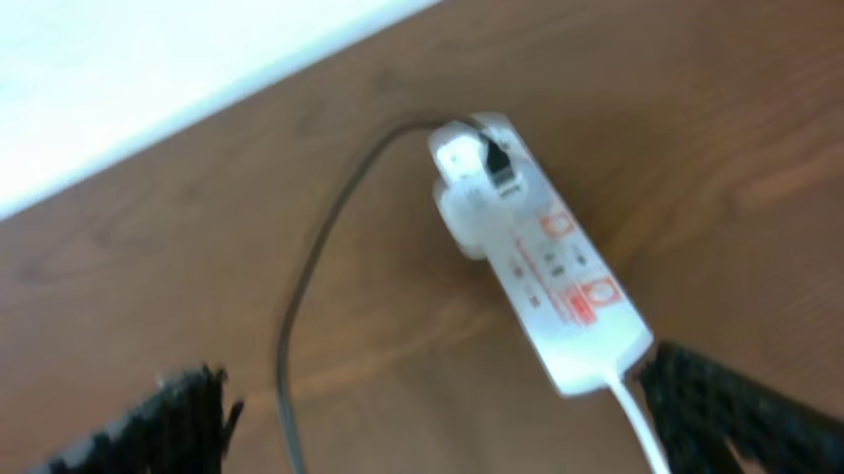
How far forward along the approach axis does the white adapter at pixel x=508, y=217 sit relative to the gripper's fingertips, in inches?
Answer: roughly 7.0 inches
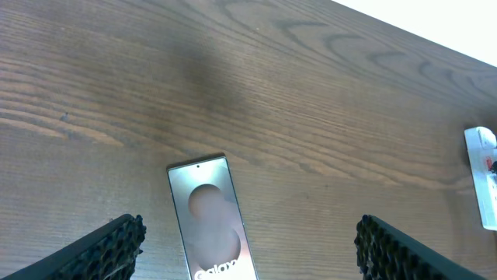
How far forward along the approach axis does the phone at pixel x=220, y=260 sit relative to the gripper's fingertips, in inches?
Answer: roughly 5.3 inches
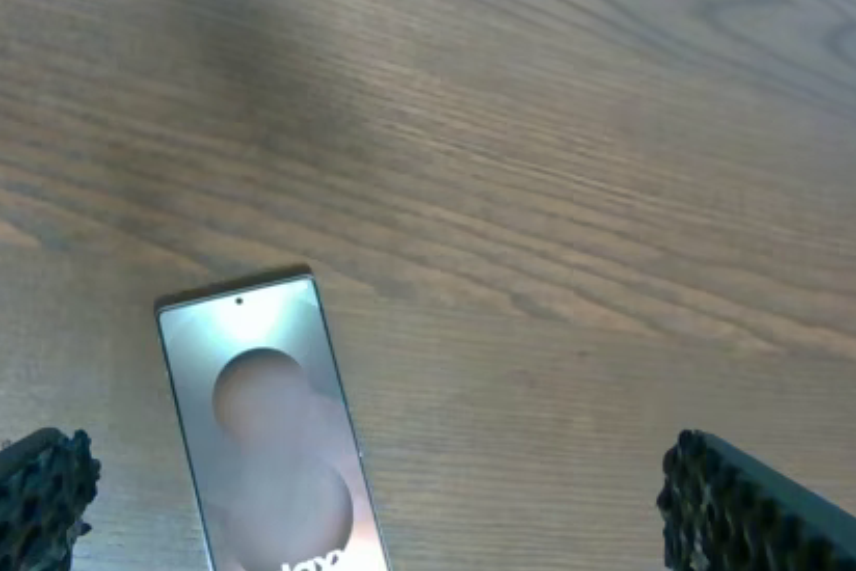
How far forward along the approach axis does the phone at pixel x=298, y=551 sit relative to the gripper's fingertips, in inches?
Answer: roughly 5.3 inches
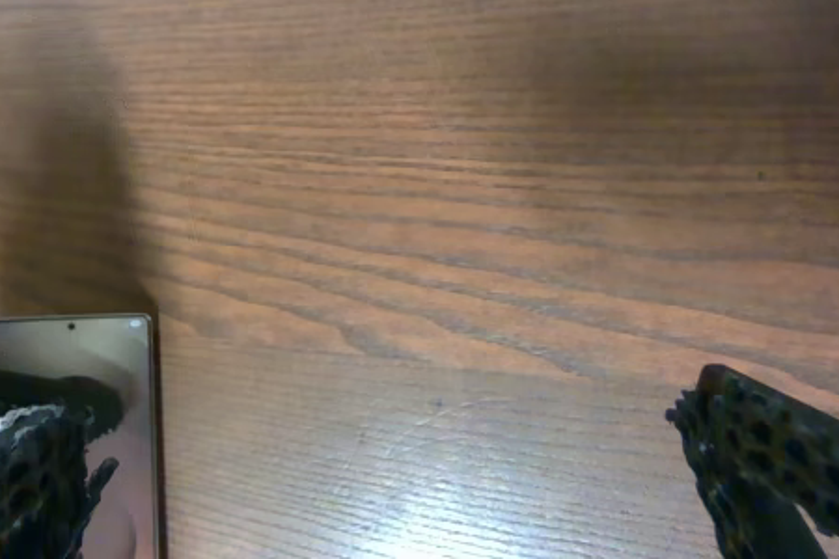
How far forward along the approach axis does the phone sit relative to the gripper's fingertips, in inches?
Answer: roughly 7.4 inches
